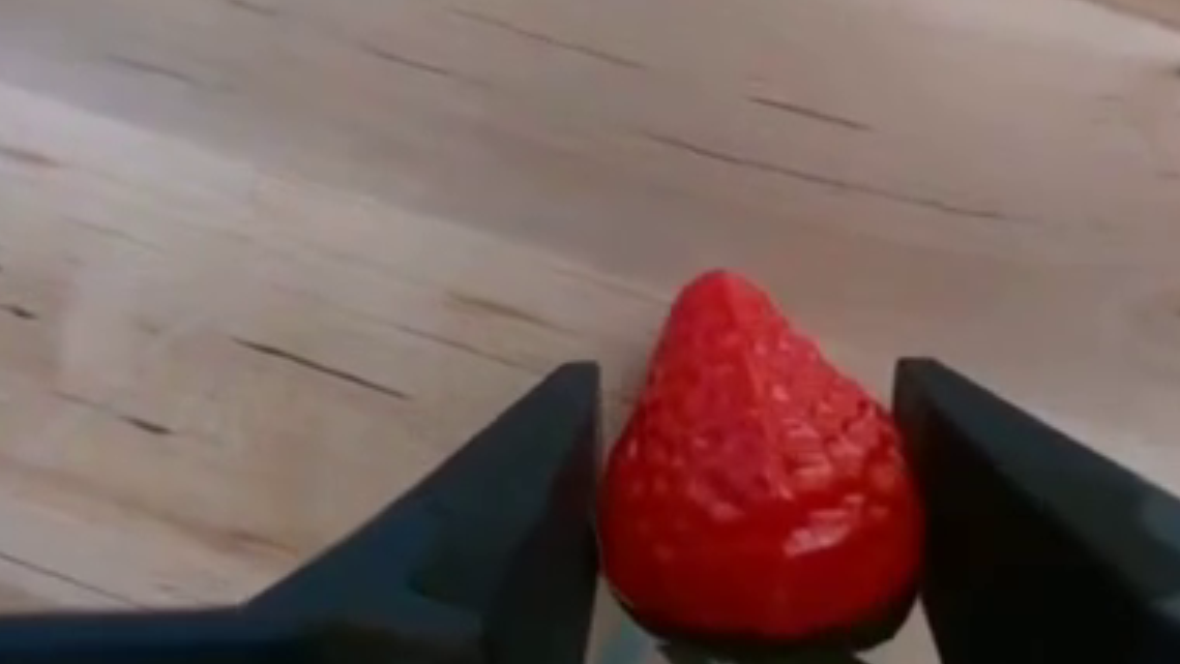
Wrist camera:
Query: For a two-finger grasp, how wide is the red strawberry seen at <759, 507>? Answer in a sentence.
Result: I'd put it at 1 inch.
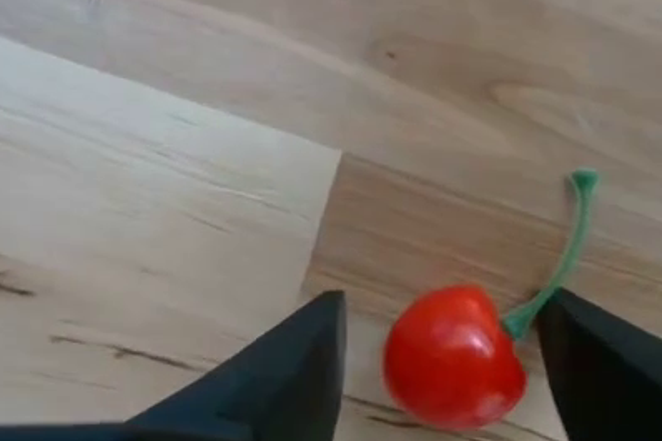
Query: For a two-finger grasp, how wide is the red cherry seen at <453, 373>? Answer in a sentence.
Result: I'd put it at 1 inch.
